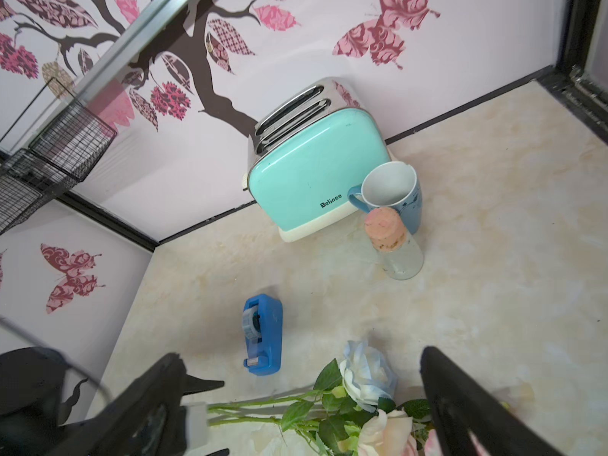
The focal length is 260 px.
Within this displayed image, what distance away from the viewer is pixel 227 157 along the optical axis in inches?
26.29

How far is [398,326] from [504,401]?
12.8 centimetres

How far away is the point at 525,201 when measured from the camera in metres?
0.370

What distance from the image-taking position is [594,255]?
30.3 cm

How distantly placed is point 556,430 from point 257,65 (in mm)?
647

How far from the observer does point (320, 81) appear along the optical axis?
47.4 cm

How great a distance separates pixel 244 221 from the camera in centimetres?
72.1

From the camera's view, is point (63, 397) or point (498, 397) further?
point (498, 397)

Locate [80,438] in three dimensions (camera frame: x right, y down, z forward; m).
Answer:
(-0.053, 0.046, 0.061)

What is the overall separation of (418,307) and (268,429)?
0.287 meters

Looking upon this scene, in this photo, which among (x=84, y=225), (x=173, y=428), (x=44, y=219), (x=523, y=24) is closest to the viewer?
(x=173, y=428)

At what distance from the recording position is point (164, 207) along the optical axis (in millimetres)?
811

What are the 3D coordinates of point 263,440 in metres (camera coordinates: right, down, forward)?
(-0.062, 0.300, 0.398)

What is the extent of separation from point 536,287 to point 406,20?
17.69 inches

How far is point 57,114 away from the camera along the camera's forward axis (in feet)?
1.720

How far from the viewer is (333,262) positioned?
1.616 feet

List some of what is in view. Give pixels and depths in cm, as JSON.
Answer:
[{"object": "mint-green toaster", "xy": [313, 174], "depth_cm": 44.2}]

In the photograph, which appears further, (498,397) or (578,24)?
(578,24)
